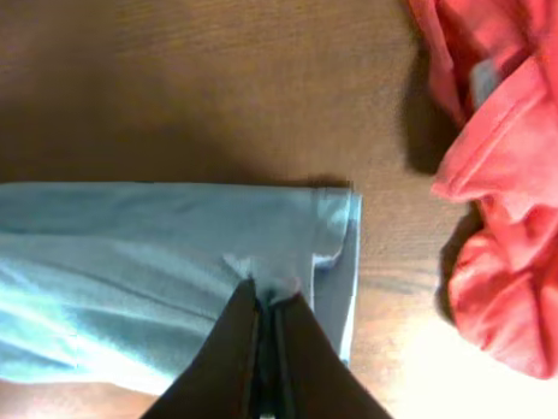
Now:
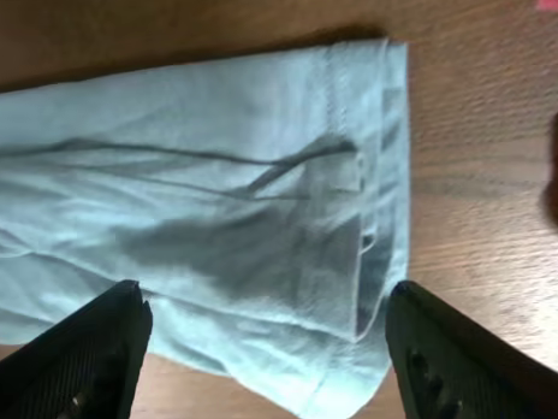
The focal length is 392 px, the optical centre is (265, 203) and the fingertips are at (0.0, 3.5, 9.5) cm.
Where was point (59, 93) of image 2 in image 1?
[133, 191]
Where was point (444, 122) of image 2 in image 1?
[380, 243]
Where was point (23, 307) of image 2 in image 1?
[48, 349]
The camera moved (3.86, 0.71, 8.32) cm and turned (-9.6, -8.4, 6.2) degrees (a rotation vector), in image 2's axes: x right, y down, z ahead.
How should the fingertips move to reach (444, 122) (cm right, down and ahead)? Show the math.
Same point in image 1: (380, 243)
Lens distortion: small
Without the rotation = (380, 243) rotated by (9.6, 8.4, -6.2) degrees = (446, 161)
Shift in y = 161 - 122 = 39 px
Pixels from centre = 161 - 203 = -42 px
Depth = (focal length * move down - pixels from centre * move ahead) / shift = (392 * 0.71 - (-42) * 8.32) / 39 = (278.32 - (-349.44)) / 39 = 627.76 / 39 = 16.1 cm
Right of the camera = (x - centre x) * depth / focal length = (444 - 265) * 16.1 / 392 = 7.4 cm
Down from the camera = (y - centre y) * depth / focal length = (122 - 203) * 16.1 / 392 = -3.3 cm
From the fingertips = (right, down, depth) - fingertips = (7.4, -3.3, 16.1) - (0.0, 3.5, 9.5) = (7.4, -6.8, 6.6) cm
Between the fingers? no
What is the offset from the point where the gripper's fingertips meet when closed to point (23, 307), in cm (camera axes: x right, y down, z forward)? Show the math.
Same point in image 1: (48, 349)
Lens distortion: small
Without the rotation = (48, 349) rotated by (9.6, 8.4, -6.2) degrees = (138, 288)
Shift in x = 138 - 23 = 115 px
Pixels from centre = 138 - 265 = -127 px
Depth = (focal length * move right - pixels from centre * move ahead) / shift = (392 * 3.86 - (-127) * 8.32) / 115 = (1513.12 - (-1056.64)) / 115 = 2569.76 / 115 = 22.3 cm
Right of the camera: about -14.0 cm
Down from the camera: about 6.0 cm
From the fingertips = (right, down, depth) - fingertips = (-14.0, 6.0, 22.3) - (0.0, 3.5, 9.5) = (-14.0, 2.5, 12.8) cm
Between the fingers? no
